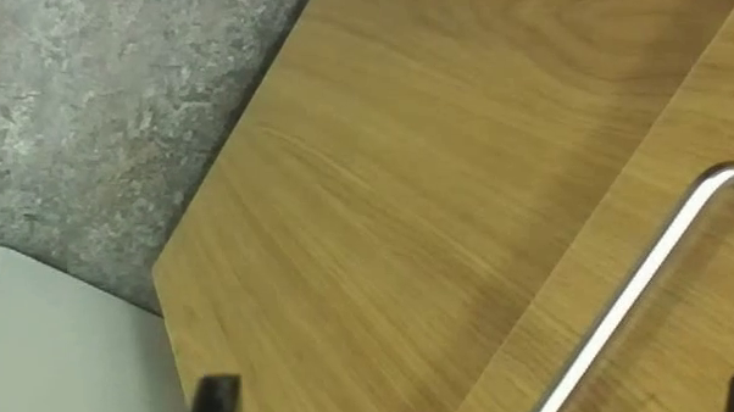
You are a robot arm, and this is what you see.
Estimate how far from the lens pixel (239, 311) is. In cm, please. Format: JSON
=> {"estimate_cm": 63.5}
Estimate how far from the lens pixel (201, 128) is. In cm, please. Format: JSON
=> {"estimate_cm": 96.6}
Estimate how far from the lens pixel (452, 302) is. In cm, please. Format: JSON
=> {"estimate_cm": 40.7}
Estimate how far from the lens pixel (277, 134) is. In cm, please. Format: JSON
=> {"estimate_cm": 74.3}
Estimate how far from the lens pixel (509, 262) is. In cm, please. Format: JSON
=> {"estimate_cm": 38.6}
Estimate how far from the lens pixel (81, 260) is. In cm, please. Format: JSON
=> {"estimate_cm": 96.0}
